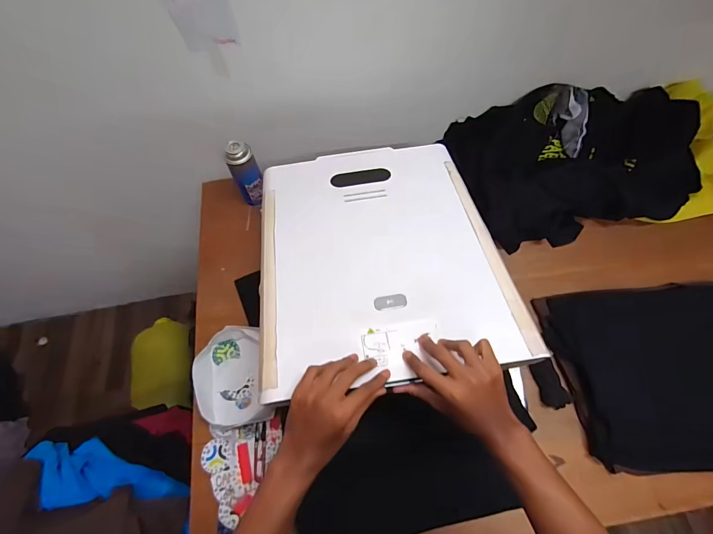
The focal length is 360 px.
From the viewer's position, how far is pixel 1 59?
1090mm

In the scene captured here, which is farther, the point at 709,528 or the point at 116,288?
the point at 116,288

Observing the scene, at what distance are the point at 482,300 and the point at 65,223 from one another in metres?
1.647

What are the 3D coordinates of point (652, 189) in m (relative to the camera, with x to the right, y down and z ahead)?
(0.704, -0.184, 0.847)

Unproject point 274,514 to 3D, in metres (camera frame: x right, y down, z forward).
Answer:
(-0.090, 0.274, 0.393)

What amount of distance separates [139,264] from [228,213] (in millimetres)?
1151

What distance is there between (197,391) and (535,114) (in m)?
0.975

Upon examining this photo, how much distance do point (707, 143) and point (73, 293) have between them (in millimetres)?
2237

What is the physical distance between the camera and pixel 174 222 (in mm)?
1865

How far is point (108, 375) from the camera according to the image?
1519mm

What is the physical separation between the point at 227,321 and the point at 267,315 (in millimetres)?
321

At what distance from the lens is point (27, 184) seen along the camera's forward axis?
1277 mm

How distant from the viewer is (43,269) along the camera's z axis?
4.742 feet

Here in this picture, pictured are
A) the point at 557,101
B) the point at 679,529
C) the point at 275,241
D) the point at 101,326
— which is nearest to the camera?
the point at 275,241

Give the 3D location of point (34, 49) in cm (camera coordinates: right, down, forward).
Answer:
(-105.9, -71.6, 116.9)

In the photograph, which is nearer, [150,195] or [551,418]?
[551,418]

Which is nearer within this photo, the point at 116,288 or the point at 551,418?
the point at 551,418

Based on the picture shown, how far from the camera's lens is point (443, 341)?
0.491 meters

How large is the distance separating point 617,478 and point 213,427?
0.759m

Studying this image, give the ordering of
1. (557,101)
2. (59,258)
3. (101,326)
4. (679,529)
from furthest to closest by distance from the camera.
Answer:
(101,326)
(59,258)
(679,529)
(557,101)

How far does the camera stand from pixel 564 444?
0.680 m

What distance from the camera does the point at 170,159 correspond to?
174.4 cm

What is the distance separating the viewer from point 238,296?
835 mm
